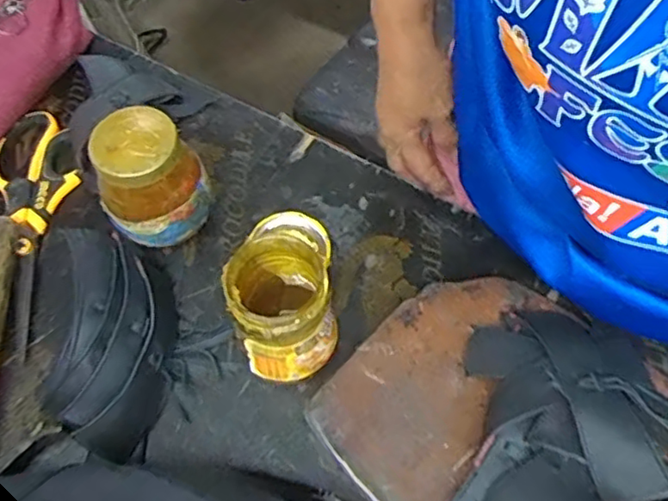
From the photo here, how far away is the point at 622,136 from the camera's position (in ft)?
0.656

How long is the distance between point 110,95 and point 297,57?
1.153 metres

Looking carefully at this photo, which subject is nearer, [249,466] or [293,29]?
[249,466]

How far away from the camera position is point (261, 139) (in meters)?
0.499

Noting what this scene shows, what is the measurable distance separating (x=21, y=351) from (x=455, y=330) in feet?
0.953

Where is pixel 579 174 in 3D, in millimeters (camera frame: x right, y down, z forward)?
(93, -29, 236)

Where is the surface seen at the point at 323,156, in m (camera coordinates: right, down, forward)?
(-0.008, -0.074, 0.489)

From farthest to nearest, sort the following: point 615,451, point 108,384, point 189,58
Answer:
point 189,58
point 108,384
point 615,451

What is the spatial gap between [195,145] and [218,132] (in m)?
0.021

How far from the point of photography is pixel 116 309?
39.1cm

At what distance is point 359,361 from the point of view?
39.6 cm

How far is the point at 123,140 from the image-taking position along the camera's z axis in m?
0.386

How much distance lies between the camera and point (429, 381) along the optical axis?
38.9 cm

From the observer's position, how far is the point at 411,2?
0.429 metres

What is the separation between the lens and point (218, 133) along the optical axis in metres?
0.506

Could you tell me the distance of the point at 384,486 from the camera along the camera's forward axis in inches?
14.20

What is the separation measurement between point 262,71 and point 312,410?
1.299m

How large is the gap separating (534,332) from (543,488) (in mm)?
98

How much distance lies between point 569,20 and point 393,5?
272 millimetres

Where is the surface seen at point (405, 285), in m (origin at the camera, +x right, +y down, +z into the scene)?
(0.050, 0.025, 0.442)

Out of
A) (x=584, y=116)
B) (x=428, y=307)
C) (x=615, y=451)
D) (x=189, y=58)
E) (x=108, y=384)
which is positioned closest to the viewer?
(x=584, y=116)

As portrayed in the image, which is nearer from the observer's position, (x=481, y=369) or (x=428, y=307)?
(x=481, y=369)

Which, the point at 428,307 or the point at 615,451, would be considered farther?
the point at 428,307
